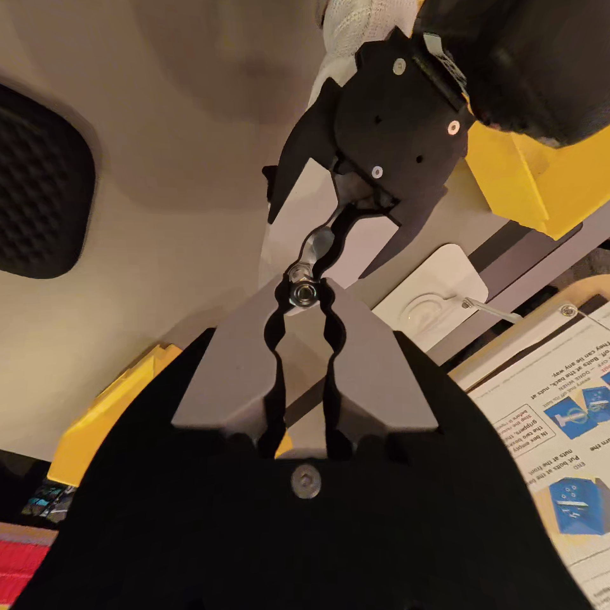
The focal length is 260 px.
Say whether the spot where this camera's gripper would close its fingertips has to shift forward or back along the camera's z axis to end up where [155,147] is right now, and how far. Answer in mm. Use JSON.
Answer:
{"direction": "forward", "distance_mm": 129}

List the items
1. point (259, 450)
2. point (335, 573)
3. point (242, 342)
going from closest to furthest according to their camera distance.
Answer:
point (335, 573) → point (242, 342) → point (259, 450)

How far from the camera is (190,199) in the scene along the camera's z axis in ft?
1.022

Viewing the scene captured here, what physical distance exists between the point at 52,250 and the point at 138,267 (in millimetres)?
83

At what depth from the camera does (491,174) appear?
1.059 feet

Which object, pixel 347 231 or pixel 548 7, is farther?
pixel 347 231

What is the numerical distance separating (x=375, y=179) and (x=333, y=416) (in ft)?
0.399

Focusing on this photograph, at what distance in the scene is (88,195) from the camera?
283 mm

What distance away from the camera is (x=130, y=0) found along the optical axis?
229 millimetres

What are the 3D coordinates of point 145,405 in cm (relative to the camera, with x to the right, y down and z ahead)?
(-4.2, 2.6, 6.7)

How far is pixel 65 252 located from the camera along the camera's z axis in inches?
11.75

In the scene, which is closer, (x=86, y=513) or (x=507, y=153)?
(x=86, y=513)

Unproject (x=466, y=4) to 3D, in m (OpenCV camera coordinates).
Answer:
(0.045, -0.084, 0.072)

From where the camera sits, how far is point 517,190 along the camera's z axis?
0.992 ft

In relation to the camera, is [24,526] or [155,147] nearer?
[155,147]

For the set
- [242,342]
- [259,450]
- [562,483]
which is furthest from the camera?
[259,450]

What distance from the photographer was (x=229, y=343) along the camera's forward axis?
0.287 ft

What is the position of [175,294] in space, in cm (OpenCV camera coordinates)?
(-18.3, -1.5, 36.1)

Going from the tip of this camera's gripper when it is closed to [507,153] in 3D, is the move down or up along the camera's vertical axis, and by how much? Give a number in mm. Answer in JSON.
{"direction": "up", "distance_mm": 146}

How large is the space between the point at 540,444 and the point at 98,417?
2.025ft

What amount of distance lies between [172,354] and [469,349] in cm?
91.2

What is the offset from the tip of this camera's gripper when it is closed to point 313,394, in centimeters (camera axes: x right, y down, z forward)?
(1.7, 19.3, 35.6)

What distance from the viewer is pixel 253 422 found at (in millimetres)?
68

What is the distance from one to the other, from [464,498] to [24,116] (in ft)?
1.332

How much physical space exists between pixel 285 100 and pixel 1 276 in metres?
0.397

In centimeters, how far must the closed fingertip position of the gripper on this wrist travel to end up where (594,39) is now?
12.3

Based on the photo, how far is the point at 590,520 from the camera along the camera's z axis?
26.1 centimetres
